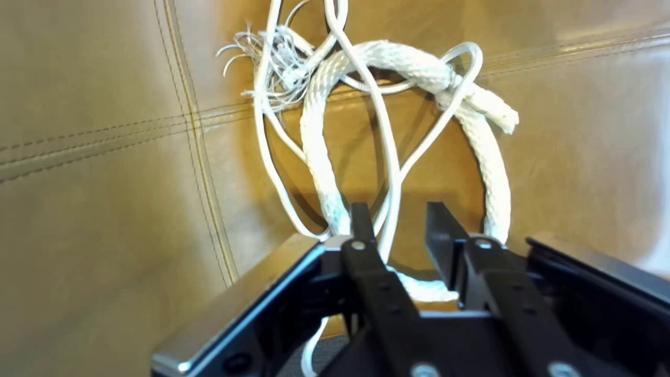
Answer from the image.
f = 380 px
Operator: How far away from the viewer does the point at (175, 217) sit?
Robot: About 0.275 m.
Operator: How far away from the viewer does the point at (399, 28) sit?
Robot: About 0.295 m.
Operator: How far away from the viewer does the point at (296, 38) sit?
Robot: About 0.291 m.
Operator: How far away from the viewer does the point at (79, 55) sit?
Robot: About 0.209 m.
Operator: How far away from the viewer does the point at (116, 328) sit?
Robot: About 0.215 m.
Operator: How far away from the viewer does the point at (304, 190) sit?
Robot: About 0.321 m.
